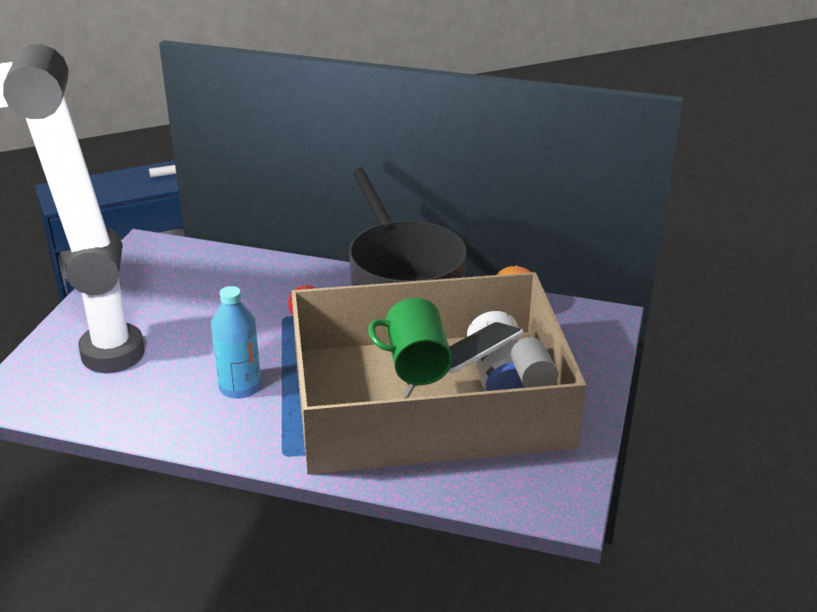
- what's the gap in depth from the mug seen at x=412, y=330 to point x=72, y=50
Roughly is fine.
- 2.6m
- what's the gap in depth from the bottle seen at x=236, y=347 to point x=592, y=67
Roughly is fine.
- 3.4m
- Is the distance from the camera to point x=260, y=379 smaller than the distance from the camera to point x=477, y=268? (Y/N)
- Y
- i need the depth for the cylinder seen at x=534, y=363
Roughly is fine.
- 1.5m
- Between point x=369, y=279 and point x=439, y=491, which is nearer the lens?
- point x=439, y=491
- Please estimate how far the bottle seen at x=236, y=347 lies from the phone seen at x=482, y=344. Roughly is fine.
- 0.4m
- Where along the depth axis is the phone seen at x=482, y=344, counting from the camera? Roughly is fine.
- 1.6m
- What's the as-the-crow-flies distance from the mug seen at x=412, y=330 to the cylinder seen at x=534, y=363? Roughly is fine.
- 0.2m
